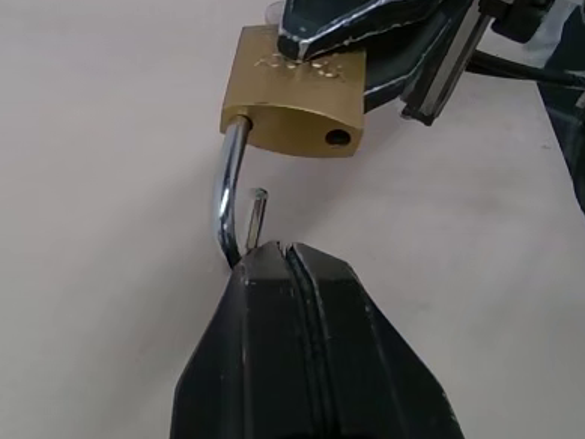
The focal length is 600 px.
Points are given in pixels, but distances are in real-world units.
Measure the straight-line distance from the spot at pixel <227, 302> to the spot at pixel <188, 414>.
Answer: 1.8 cm
Measure the straight-line distance from the spot at pixel <418, 35> to the spot at pixel <474, 17>.
A. 2.3 cm B. 9.5 cm C. 19.2 cm D. 4.7 cm
Answer: D
Measure the straight-line distance from the spot at pixel <310, 358> to the spot at pixel <324, 3>.
A. 3.8 cm B. 6.5 cm
Answer: B
camera-to-spot at pixel <418, 35> minus camera-to-spot at pixel <227, 302>?
A. 3.9 cm B. 7.0 cm
Answer: A
depth from camera for the spot at pixel <474, 17>
A. 7.0 cm B. 15.4 cm
Answer: B
Camera-to-spot at pixel <310, 358> range?
A. 14.5 cm B. 6.6 cm C. 3.0 cm D. 31.7 cm
Answer: B
At what distance from the camera does the spot at pixel <0, 436> appear?
A. 36.6 cm B. 159.6 cm C. 17.5 cm D. 76.4 cm
Answer: C
